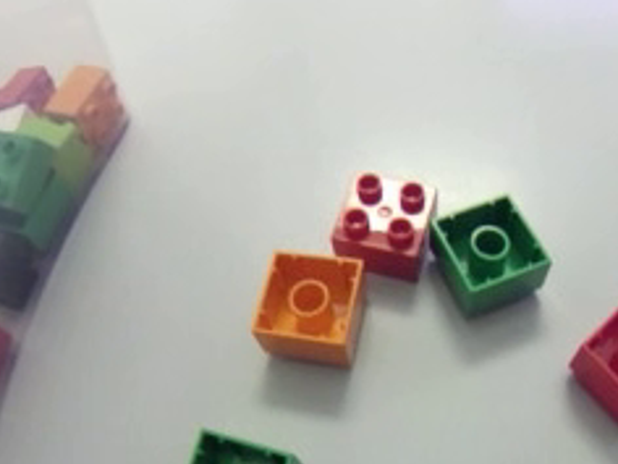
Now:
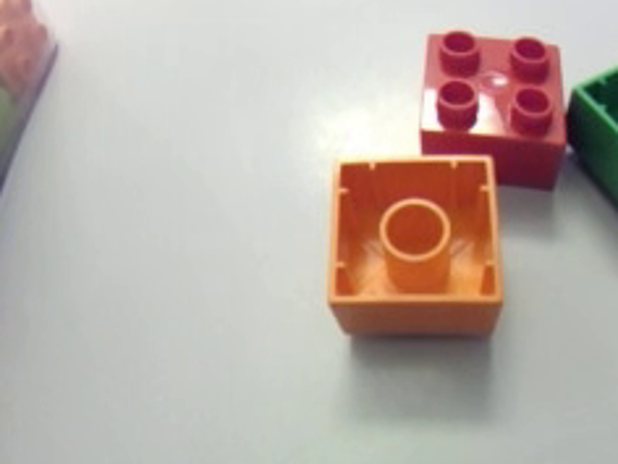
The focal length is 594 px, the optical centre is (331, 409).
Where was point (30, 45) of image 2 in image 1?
[109, 119]
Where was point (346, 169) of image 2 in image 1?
[279, 256]
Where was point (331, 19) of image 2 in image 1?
[310, 142]
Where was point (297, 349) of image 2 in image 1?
[238, 358]
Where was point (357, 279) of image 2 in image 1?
[274, 321]
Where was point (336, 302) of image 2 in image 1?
[257, 332]
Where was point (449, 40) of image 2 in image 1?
[363, 180]
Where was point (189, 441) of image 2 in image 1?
[165, 401]
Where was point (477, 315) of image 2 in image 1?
[338, 352]
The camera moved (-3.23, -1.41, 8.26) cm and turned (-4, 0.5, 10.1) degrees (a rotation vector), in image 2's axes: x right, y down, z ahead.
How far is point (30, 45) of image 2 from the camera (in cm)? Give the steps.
Same point in image 1: (109, 119)
Lens distortion: too large to triangulate
Depth: about 15.0 cm
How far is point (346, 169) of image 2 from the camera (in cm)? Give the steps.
Same point in image 1: (279, 256)
Lens distortion: too large to triangulate
Depth: about 11.0 cm
